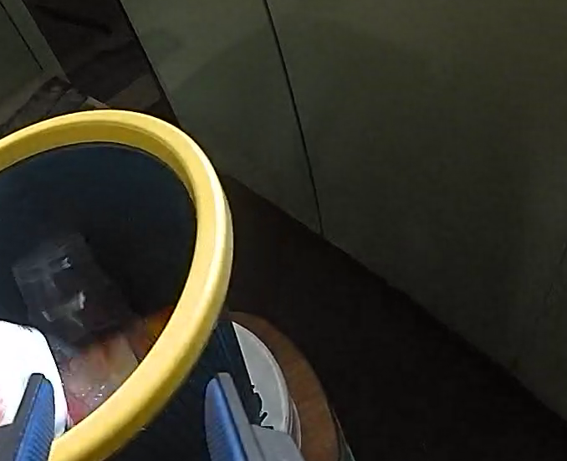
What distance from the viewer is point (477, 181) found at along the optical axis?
0.531m

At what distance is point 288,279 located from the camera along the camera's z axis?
95.1 cm

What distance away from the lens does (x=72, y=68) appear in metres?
1.322

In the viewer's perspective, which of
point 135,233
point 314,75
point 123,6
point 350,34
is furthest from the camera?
point 123,6

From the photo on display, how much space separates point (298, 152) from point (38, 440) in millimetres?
724

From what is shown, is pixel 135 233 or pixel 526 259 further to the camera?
pixel 526 259

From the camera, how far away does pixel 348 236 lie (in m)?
0.854

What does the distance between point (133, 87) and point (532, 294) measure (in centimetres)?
94.1

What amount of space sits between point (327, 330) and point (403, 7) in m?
0.570

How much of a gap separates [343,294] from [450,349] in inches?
8.59

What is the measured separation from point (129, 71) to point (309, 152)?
53.1 centimetres

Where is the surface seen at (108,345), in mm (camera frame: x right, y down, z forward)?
(-119, 80, 334)

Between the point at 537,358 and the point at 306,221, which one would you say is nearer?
the point at 537,358

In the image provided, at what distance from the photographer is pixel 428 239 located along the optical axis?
0.678 metres

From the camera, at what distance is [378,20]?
1.569 ft

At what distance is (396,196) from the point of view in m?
0.672

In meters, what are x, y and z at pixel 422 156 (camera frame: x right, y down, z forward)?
(0.164, -0.084, 0.576)

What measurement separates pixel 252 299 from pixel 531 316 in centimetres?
51.5

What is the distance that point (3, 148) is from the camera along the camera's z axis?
28.7 centimetres

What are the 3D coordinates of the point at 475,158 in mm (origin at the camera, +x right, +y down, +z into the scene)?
(205, -75, 511)

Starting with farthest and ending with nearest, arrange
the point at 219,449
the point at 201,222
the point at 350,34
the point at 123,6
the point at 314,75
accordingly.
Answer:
the point at 123,6 → the point at 314,75 → the point at 350,34 → the point at 201,222 → the point at 219,449

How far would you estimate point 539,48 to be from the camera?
363 mm

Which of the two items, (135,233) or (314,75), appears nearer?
(135,233)
